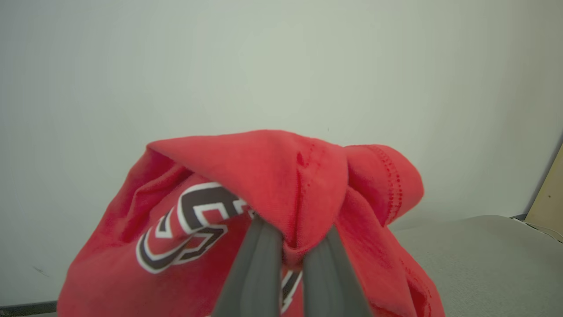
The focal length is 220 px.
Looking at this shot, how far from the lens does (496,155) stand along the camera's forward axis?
76.0cm

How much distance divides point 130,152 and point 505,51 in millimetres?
1118

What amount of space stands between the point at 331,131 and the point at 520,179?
33.22 inches

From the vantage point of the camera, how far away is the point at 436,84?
0.63 meters

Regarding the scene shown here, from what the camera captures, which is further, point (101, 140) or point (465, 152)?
point (465, 152)

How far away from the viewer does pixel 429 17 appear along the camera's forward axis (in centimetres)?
56.3

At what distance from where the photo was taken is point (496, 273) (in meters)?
0.45

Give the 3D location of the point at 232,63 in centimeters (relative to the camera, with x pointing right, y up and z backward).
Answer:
(-12.5, 27.5, -53.3)

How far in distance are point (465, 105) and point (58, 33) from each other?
1.09m

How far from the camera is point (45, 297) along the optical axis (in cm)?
67.0

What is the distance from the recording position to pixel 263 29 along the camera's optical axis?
517 millimetres

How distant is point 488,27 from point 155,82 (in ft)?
3.01

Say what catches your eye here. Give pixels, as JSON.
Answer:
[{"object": "red garment", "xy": [264, 176]}]

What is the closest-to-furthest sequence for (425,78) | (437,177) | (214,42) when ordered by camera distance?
(214,42) → (425,78) → (437,177)

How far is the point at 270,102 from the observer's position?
588 mm

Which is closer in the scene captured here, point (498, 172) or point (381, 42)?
point (381, 42)

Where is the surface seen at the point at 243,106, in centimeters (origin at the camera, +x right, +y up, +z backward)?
(-10.6, 18.2, -58.0)

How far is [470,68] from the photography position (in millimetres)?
625
